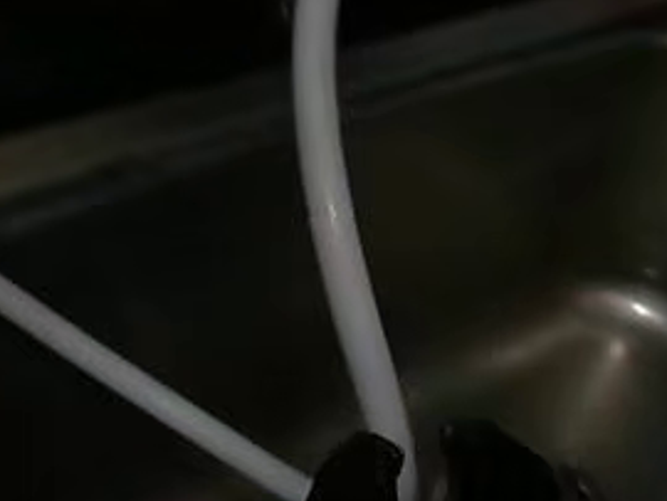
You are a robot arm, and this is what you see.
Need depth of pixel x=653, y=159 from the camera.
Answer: 0.553m.
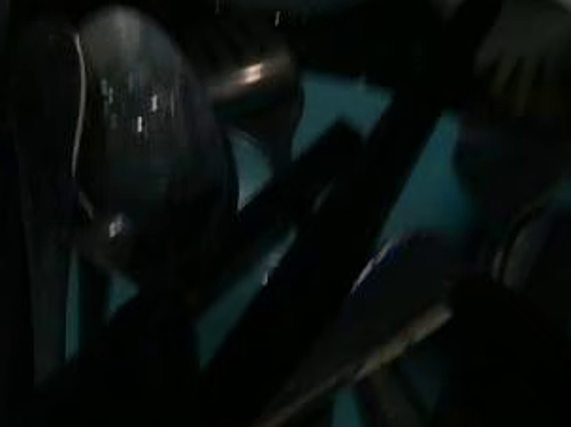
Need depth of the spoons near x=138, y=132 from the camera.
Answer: 0.144m.
